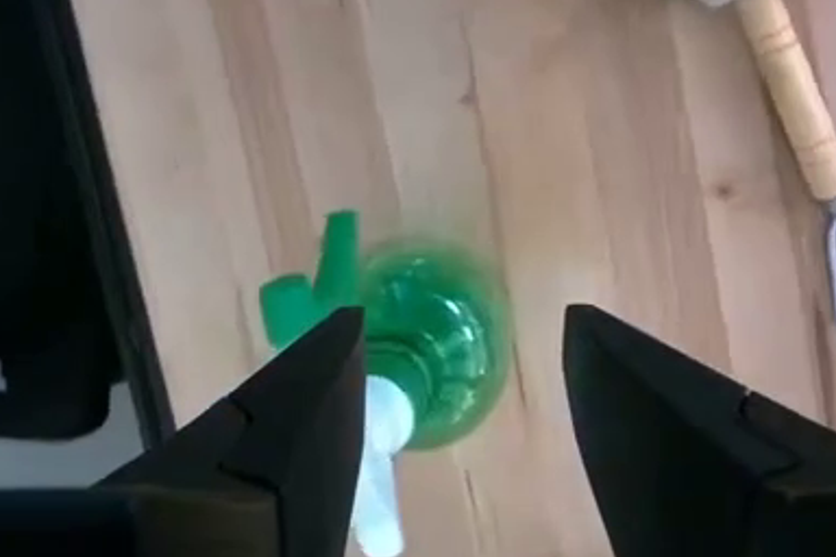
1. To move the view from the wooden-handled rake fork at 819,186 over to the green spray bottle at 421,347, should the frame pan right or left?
left
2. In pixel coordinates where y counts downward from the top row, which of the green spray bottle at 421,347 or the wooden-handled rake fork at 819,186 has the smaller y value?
the wooden-handled rake fork
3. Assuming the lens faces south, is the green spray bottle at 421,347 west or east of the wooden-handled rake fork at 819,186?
east
